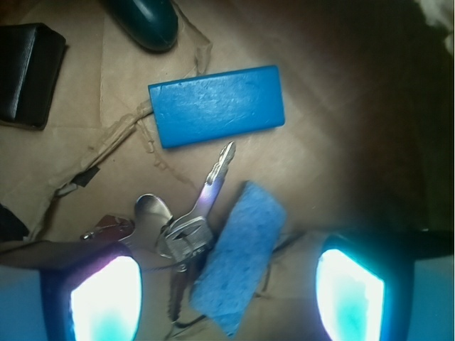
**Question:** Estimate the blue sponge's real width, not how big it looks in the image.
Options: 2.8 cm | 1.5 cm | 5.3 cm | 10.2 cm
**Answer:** 2.8 cm

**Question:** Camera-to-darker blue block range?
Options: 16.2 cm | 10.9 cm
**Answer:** 10.9 cm

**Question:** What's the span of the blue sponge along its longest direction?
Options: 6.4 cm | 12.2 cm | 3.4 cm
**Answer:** 6.4 cm

